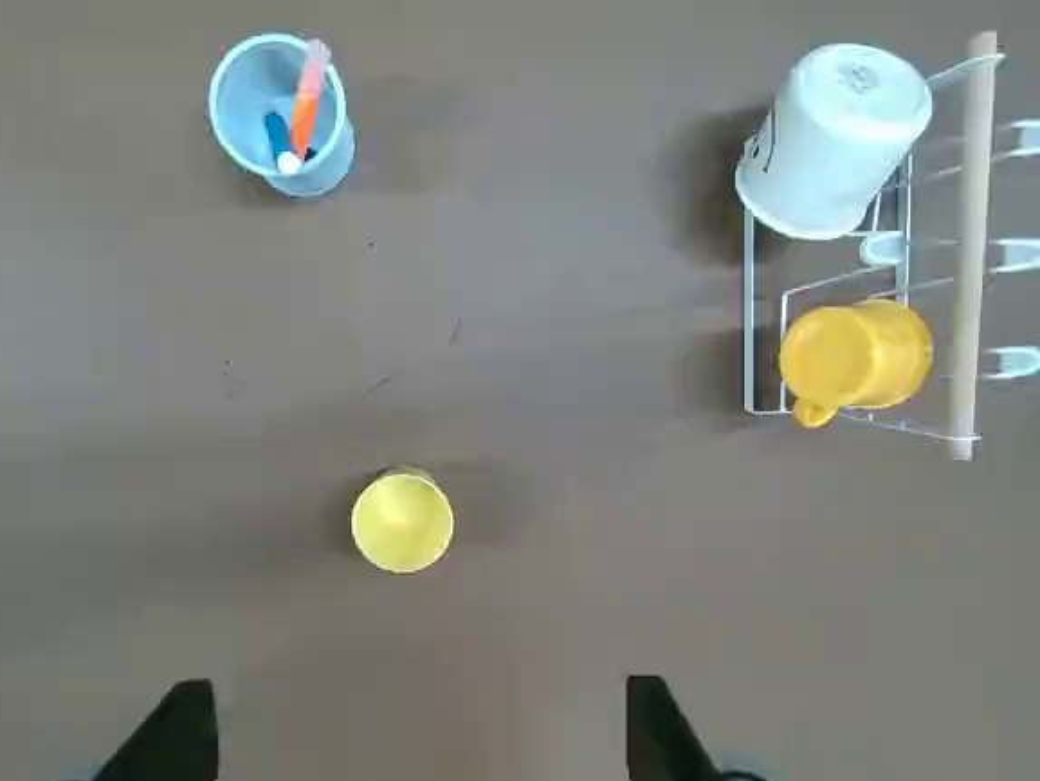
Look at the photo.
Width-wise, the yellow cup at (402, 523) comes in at 0.079 m.
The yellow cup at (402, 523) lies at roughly 0.559 m from the camera.
